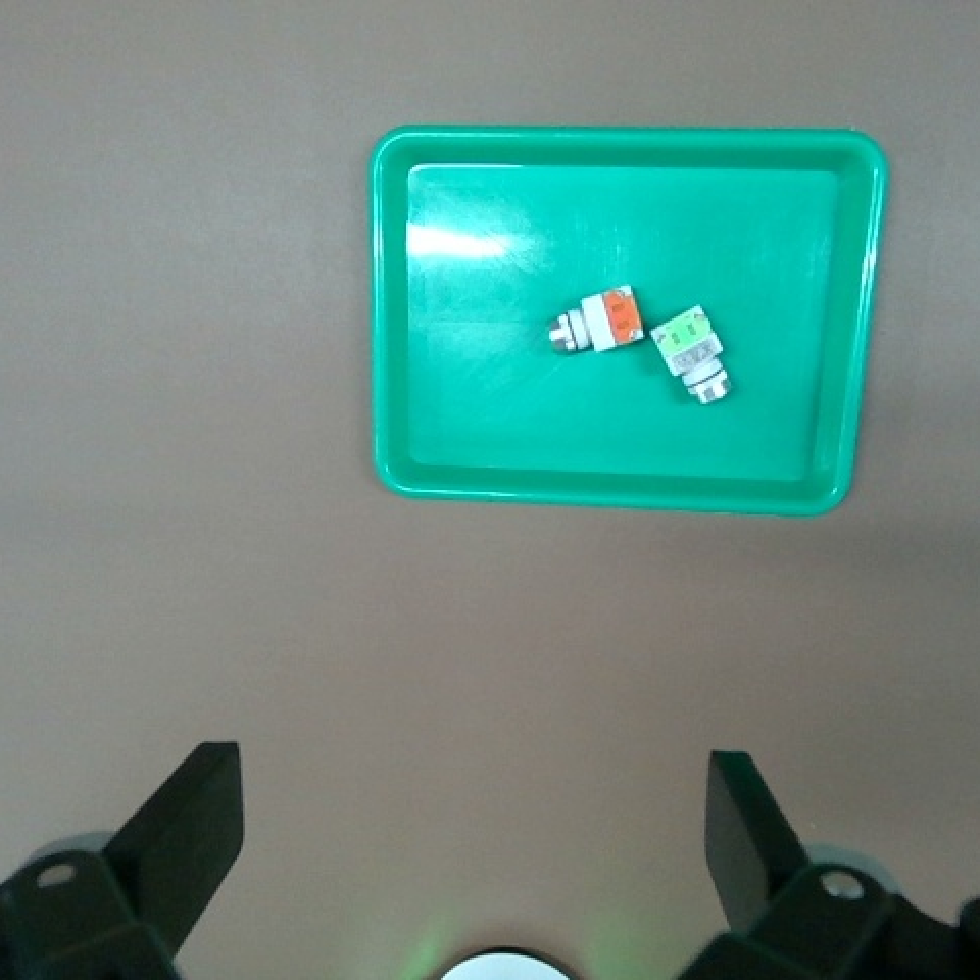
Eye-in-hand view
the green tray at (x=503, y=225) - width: 0.335m
